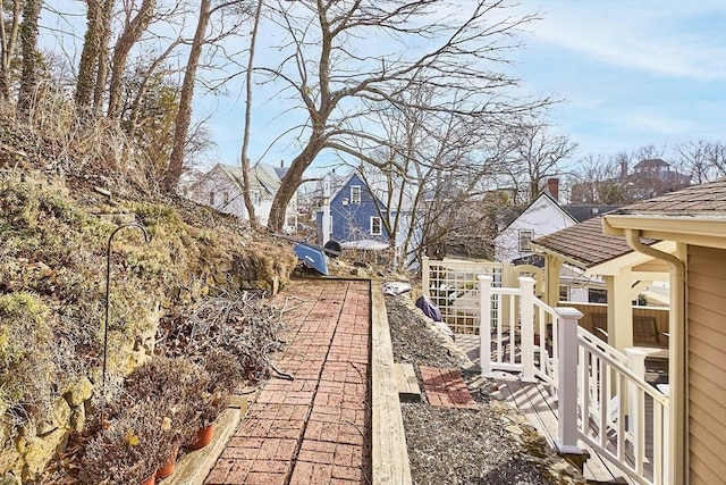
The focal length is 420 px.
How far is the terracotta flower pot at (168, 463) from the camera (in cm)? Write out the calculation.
Edge pixels: (178, 447), (157, 477)
True span ≈ 16.5 cm
Span in pixels = √((178 − 157)² + (477 − 447)²) = 37 px
Distance from the camera = focal length × true span / span in pixels = 420 × 16.5 / 37 = 187.3 cm
